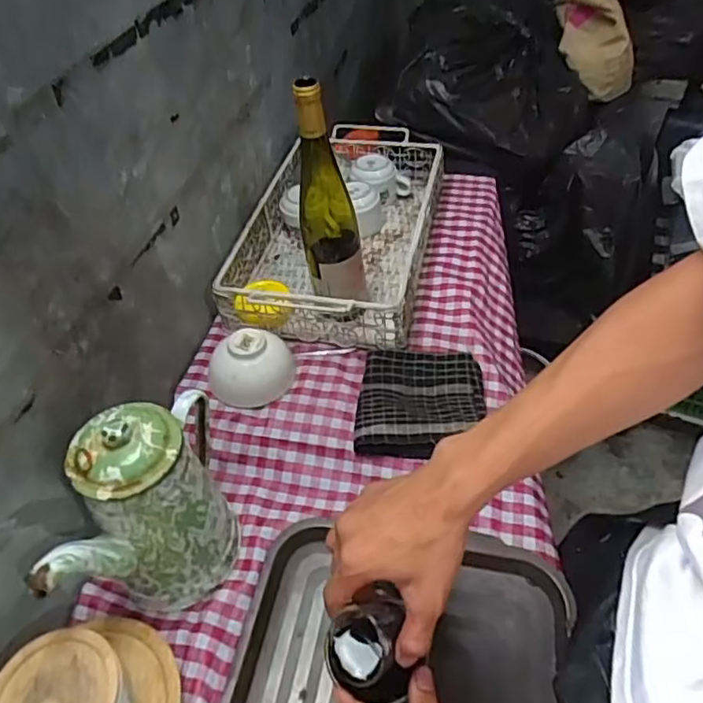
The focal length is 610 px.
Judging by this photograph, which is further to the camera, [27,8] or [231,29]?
[231,29]

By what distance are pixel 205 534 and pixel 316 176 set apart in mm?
511

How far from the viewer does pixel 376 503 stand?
1.402 feet

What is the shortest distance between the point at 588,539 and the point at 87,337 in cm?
50.1

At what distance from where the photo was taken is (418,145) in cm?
99.4

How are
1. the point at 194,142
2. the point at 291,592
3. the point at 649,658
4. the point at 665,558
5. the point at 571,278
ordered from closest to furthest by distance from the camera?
the point at 649,658 → the point at 665,558 → the point at 291,592 → the point at 194,142 → the point at 571,278

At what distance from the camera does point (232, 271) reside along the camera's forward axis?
2.750 ft

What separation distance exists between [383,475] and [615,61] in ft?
3.210

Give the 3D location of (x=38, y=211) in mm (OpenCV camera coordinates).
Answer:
(-255, -115, 489)

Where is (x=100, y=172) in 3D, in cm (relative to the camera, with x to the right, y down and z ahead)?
(-23.4, -16.8, 55.6)

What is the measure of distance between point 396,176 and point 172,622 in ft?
2.322

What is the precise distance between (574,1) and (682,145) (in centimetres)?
42.2

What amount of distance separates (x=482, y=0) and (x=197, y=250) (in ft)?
2.658

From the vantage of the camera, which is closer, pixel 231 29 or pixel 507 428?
pixel 507 428

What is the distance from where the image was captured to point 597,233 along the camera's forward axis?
1089 mm

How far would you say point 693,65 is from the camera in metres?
1.388

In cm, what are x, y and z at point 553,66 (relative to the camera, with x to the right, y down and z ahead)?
(39.4, -55.8, 115.3)

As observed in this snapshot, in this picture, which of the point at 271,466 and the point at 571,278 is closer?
the point at 271,466

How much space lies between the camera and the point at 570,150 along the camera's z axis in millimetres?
1098

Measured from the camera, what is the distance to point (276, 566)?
2.107 feet

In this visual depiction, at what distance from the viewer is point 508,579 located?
0.625 m

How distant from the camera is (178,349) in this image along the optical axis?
76.2 centimetres

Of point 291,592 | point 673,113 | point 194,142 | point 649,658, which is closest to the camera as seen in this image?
point 649,658
